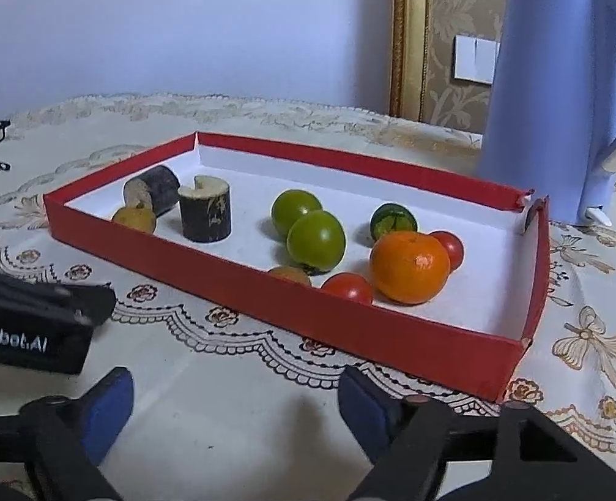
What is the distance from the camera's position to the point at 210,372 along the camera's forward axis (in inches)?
7.85

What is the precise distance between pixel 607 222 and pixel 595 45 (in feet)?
0.499

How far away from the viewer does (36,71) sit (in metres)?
1.089

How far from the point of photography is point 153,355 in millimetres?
205

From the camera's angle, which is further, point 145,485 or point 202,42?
point 202,42

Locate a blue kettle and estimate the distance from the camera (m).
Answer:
[566, 97], 0.335 m

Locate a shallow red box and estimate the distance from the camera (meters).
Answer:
(364,330), 0.202 meters

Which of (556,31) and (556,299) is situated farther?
(556,31)

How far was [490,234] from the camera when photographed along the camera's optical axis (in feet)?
1.077

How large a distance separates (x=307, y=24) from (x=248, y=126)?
1.721ft

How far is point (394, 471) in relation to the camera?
0.224 ft

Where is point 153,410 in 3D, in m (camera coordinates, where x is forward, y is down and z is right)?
(0.176, 0.067, -0.064)

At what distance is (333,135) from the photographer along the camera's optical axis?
56.0 cm

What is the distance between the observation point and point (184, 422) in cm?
17.1

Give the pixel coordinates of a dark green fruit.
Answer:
[393,221]

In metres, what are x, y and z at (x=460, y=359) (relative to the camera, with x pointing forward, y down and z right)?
(0.185, 0.045, 0.067)

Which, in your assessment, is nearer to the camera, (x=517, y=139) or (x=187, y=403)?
(x=187, y=403)

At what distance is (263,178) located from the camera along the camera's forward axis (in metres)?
0.406

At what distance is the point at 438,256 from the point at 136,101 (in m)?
0.716

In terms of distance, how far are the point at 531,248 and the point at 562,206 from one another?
0.126 metres
